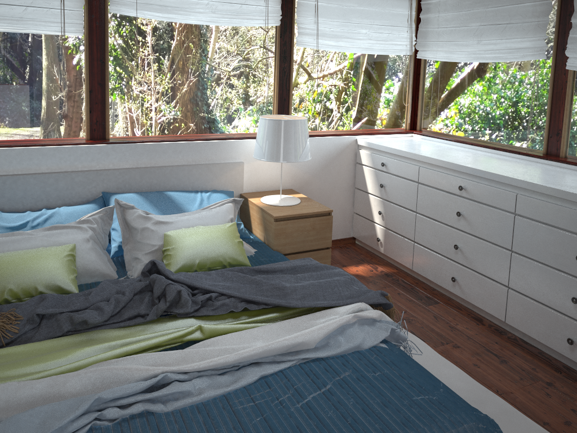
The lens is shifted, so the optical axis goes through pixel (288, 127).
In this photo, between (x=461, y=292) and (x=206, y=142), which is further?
(x=206, y=142)

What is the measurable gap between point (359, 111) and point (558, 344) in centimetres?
224

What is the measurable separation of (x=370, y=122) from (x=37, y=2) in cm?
267

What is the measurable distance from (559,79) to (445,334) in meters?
1.78

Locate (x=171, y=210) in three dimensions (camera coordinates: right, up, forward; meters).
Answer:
(-0.75, -0.53, 3.14)

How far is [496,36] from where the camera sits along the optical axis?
139 inches

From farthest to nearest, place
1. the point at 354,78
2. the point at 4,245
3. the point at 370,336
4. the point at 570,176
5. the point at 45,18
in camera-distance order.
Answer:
the point at 354,78, the point at 45,18, the point at 570,176, the point at 4,245, the point at 370,336

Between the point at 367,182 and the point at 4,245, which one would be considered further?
the point at 367,182

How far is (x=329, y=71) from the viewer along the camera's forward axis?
4008 millimetres

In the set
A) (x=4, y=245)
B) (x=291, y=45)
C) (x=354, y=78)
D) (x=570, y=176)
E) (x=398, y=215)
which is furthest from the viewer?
(x=354, y=78)

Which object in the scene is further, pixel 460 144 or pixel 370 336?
pixel 460 144

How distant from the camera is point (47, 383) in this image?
5.33ft

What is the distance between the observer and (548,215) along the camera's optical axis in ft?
8.25

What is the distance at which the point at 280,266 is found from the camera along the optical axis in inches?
96.6

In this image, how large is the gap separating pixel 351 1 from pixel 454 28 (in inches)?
33.2

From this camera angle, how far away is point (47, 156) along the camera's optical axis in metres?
3.02

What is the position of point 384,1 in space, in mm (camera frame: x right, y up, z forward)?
(808, 1058, 4135)

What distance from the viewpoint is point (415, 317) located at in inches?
115

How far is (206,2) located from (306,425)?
2697 mm

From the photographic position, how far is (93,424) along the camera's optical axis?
5.00 ft

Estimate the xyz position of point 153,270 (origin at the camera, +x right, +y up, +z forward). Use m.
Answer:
(-0.63, -0.67, 2.30)

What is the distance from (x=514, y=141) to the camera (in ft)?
11.6

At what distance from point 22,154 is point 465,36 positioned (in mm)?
3185
